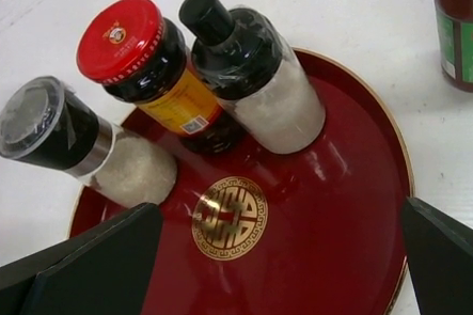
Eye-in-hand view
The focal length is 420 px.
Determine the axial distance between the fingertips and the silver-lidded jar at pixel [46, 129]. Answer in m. 0.104
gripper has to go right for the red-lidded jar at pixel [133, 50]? no
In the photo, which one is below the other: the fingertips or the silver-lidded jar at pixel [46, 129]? the fingertips
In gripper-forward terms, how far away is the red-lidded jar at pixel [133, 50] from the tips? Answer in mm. 134
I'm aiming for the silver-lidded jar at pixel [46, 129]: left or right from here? left
